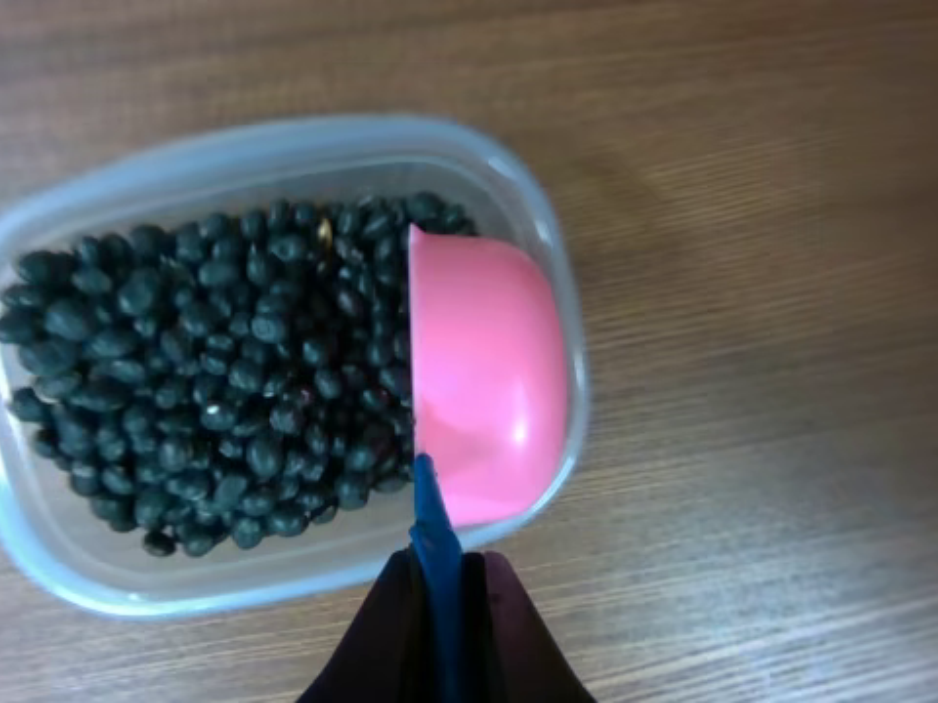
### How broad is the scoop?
0.037 metres.

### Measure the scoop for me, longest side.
0.067 metres.

